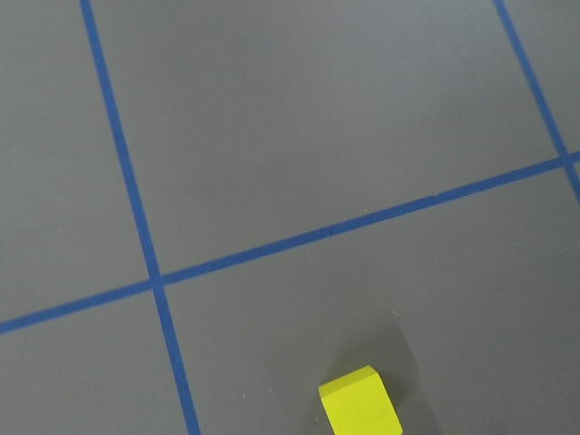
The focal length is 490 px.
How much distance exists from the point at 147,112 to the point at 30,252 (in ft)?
0.547

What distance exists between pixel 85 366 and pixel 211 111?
257mm

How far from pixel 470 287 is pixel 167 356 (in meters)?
0.278

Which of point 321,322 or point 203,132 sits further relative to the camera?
point 203,132

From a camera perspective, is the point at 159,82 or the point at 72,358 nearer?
the point at 72,358

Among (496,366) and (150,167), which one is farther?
(150,167)

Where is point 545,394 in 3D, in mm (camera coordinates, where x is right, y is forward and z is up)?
(226, 426, -157)

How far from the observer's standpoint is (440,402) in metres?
0.426

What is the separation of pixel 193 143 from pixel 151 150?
39 millimetres

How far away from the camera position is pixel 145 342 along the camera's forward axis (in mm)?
439

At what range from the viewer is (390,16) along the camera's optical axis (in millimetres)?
492

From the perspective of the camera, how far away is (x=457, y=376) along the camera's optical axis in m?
0.430

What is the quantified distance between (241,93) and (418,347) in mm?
290

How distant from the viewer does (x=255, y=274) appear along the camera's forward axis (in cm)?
44.8

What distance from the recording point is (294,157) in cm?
46.8

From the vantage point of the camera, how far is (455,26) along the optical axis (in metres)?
0.490

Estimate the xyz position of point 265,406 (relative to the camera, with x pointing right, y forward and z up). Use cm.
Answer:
(-2.1, 42.8, -16.4)

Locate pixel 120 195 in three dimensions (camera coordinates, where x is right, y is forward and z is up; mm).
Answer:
(-157, 463, 21)

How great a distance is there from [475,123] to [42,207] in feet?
1.367

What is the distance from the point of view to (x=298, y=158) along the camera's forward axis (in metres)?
0.467

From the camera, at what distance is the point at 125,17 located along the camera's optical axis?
495 millimetres
